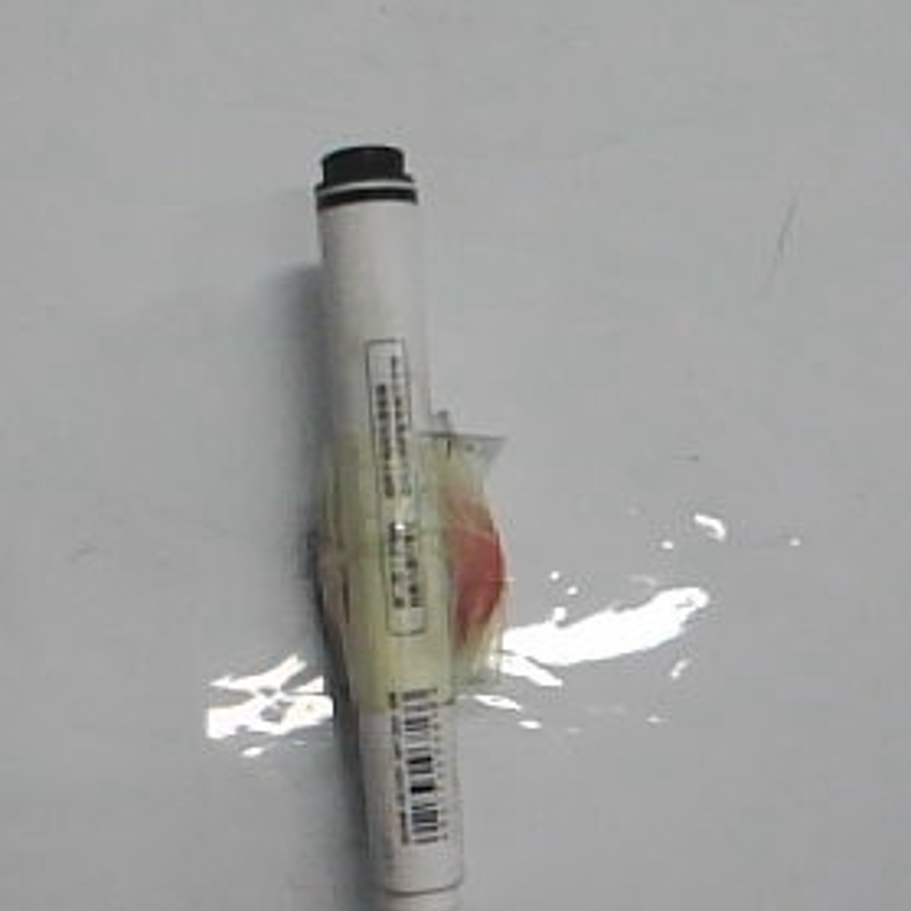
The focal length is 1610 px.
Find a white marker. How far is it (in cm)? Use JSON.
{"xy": [383, 524], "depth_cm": 24.1}
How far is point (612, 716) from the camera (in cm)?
27.3
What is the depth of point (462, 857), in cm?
25.2
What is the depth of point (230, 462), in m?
0.27
